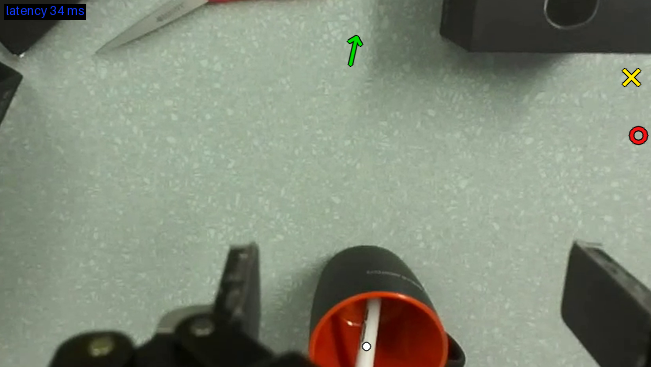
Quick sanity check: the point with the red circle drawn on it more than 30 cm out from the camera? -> Yes.
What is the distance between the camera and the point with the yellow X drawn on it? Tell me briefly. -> 40 cm, roughly.
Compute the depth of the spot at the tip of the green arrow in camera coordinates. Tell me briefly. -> It's roughly 39 cm from the lens.
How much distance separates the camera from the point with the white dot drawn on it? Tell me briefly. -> It's 39 cm away.
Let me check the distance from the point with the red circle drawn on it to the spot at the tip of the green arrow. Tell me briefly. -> My estimate is 21 cm.
